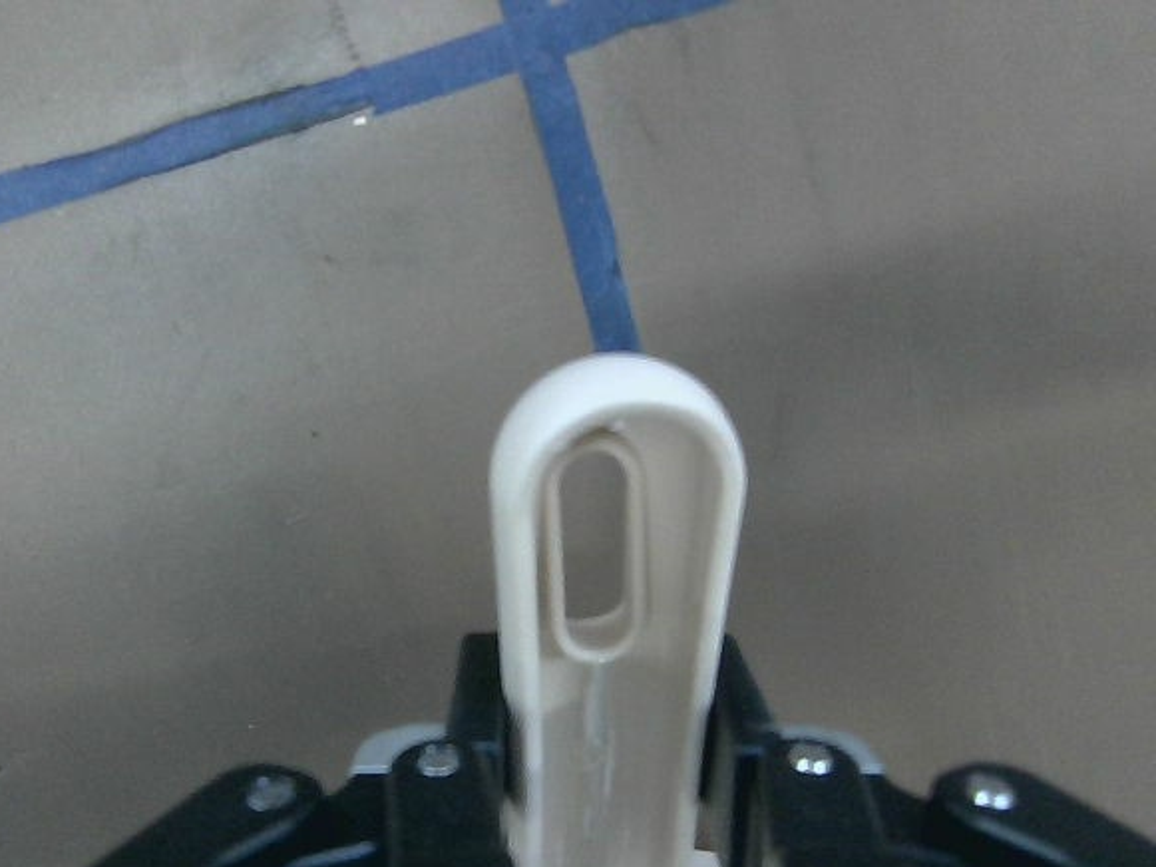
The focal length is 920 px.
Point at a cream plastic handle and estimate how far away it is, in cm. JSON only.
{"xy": [609, 691], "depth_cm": 15.3}
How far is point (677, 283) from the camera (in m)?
0.205
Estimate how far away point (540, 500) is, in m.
0.125
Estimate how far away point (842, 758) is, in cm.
10.7
